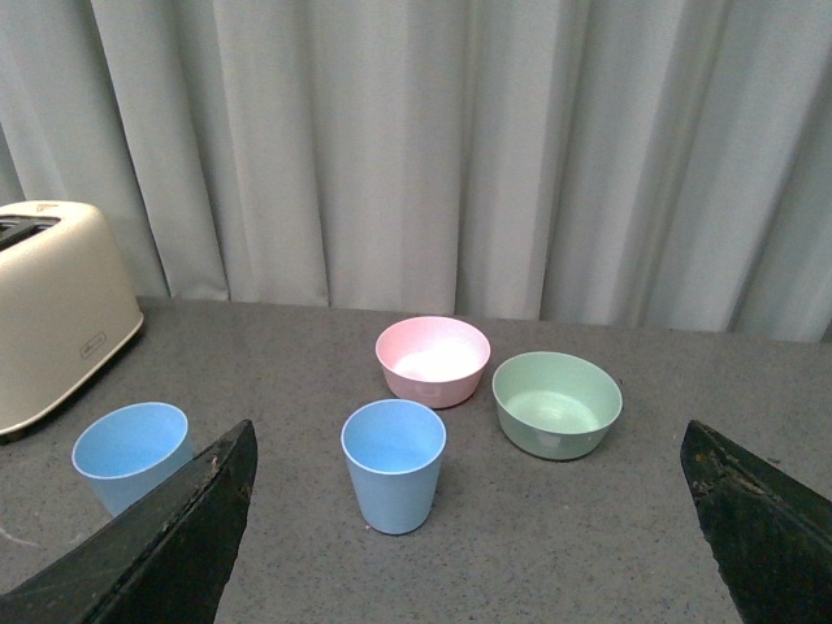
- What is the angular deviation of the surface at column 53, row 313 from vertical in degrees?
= 3
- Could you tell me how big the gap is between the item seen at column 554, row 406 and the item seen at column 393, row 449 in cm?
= 7.7
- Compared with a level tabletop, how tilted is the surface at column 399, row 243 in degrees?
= 87
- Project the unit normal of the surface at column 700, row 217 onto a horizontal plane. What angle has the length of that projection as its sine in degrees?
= 86
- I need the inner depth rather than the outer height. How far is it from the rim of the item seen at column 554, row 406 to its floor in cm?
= 4.4
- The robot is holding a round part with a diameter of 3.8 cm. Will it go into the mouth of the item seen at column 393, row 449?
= yes
